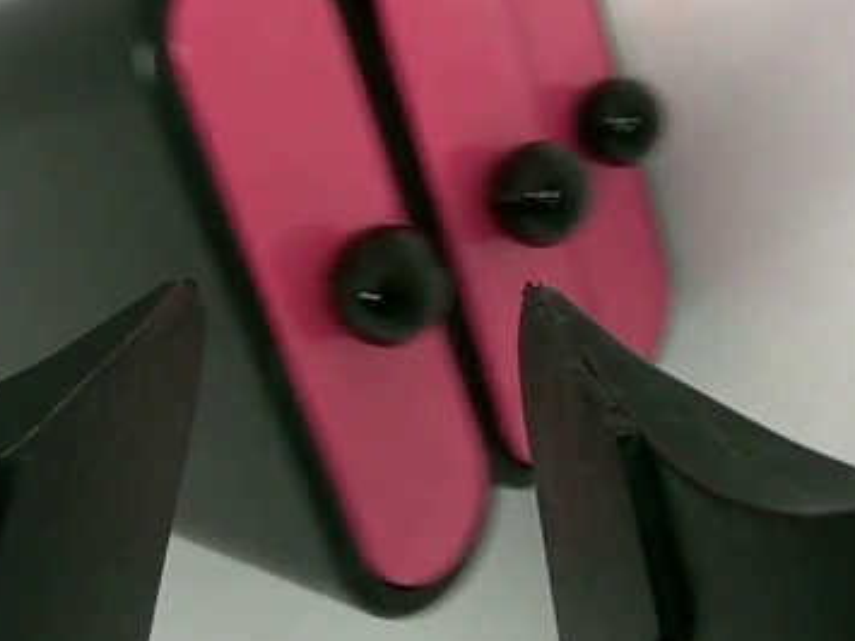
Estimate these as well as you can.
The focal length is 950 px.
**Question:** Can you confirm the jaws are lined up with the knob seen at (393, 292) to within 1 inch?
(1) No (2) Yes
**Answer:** 1

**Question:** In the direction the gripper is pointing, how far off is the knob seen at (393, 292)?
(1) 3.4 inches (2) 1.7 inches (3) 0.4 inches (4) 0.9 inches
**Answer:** 2

